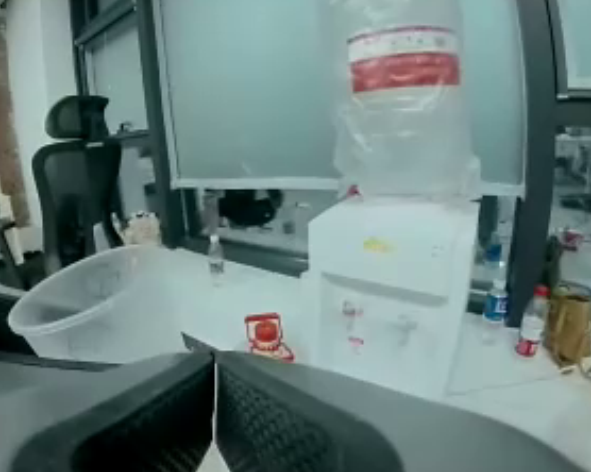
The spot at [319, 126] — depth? I'd estimate 1.210 m.
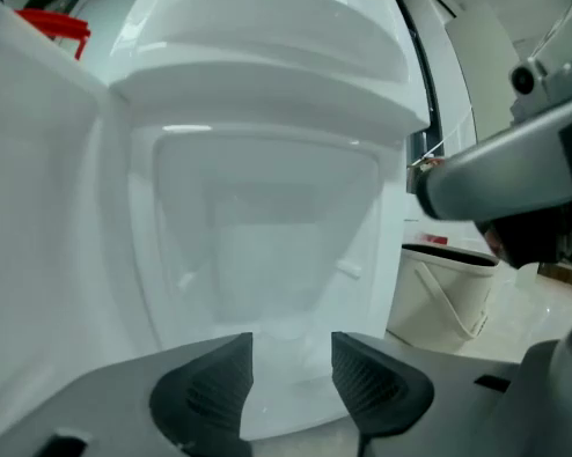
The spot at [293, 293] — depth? I'd estimate 0.338 m.
